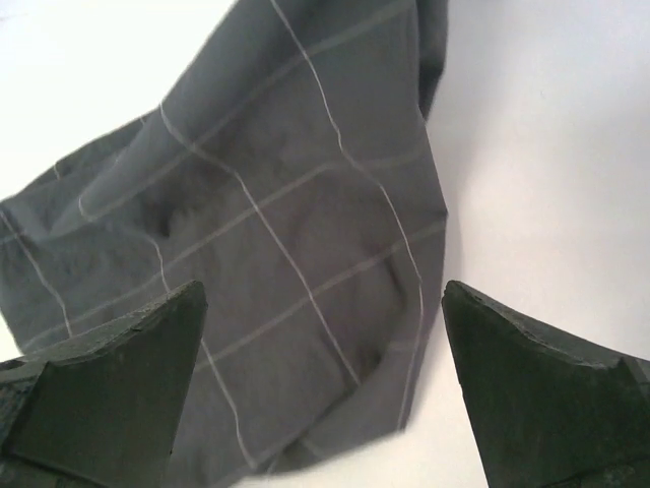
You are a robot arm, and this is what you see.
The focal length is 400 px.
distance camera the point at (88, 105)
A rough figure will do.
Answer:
That's 350 mm.
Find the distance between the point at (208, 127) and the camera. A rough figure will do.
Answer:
Maybe 265 mm.
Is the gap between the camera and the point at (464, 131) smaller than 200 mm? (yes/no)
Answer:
No
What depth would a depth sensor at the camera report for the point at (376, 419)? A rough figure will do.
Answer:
Roughly 302 mm from the viewpoint.
